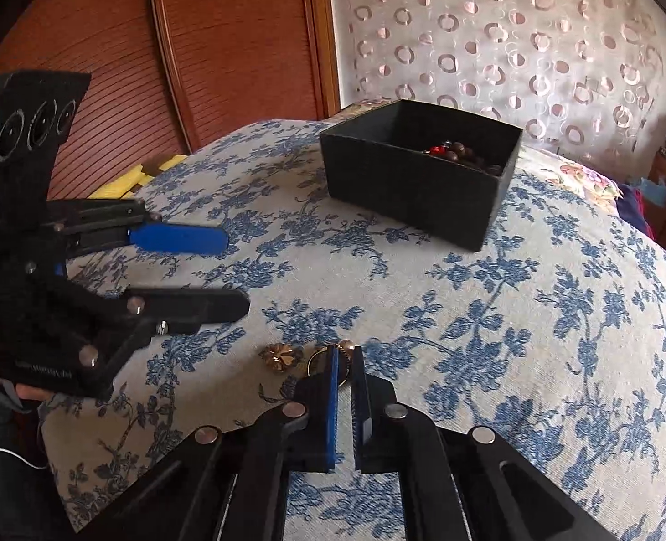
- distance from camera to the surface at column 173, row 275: 187 mm
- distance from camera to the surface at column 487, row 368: 114 mm
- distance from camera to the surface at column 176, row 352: 141 mm
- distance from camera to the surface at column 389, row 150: 158 mm
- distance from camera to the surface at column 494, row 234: 175 mm
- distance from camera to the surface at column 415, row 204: 173 mm
